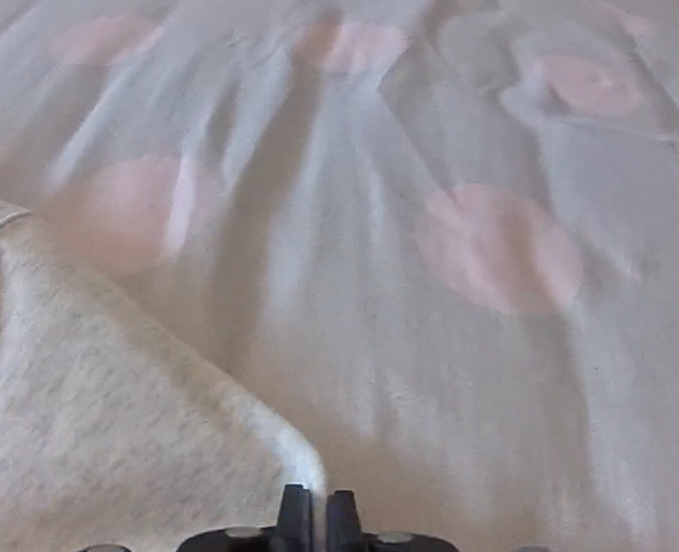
- Looking at this photo, would you say the point at column 228, row 140 is nearer to the camera than the point at column 663, row 410? Write 1 for yes and 0 for no.
= 0
- Depth to the point at column 46, row 546, please. Report lengths in mm. Just the number.
= 138
- The point at column 539, row 388 or the point at column 80, row 22, which one's closer?
= point at column 539, row 388
